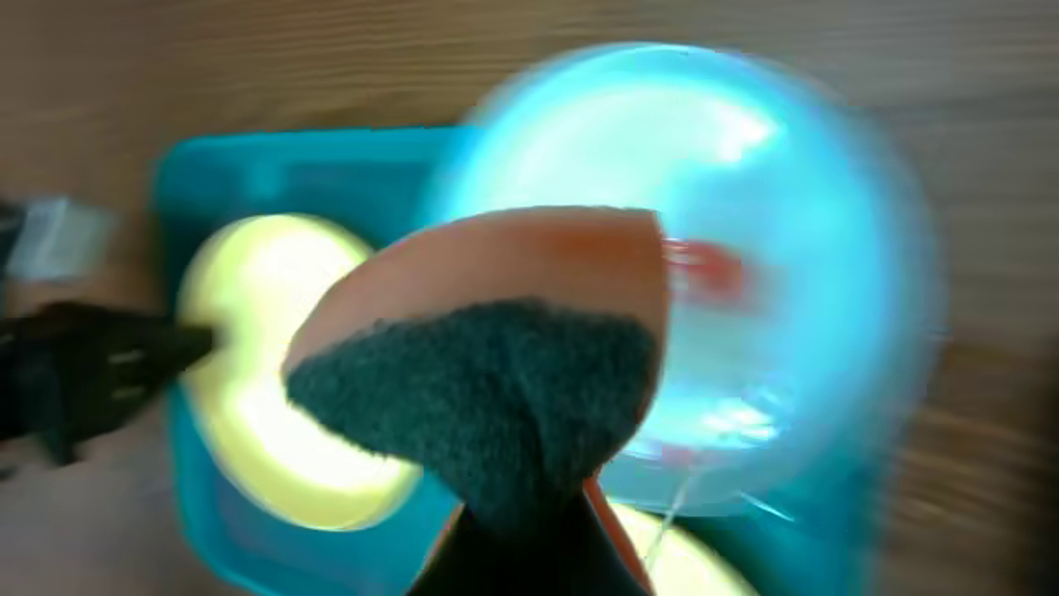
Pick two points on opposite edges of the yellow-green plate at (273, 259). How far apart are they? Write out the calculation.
Physical size ~ 19.6 cm
Opposite edges: (254, 217), (324, 529)
Size in pixels = sqrt((324 - 254)**2 + (529 - 217)**2) = 320 px
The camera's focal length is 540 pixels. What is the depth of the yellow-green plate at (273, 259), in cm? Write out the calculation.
Distance = focal length * physical size / size in pixels = 540 * 19.6 / 320 = 33.1 cm
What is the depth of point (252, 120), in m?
0.33
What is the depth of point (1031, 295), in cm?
18.6
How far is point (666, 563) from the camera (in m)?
0.24
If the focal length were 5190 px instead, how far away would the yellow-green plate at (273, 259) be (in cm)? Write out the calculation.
Distance = focal length * physical size / size in pixels = 5190 * 19.6 / 320 = 317.9 cm
